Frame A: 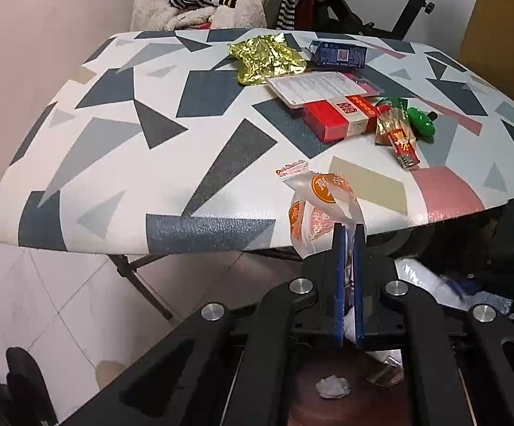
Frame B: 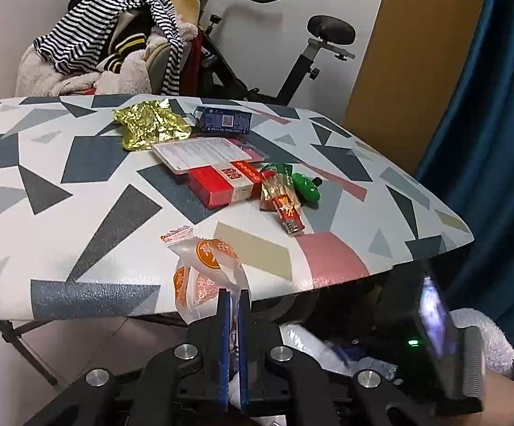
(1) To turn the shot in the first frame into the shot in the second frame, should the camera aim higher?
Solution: yes
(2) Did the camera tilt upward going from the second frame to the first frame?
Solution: no
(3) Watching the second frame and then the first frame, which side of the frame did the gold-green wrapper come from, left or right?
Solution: left
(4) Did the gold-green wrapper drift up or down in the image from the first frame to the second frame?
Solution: down
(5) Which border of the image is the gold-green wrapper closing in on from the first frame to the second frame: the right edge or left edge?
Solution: left edge
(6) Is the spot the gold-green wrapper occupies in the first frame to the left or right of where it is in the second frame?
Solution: right
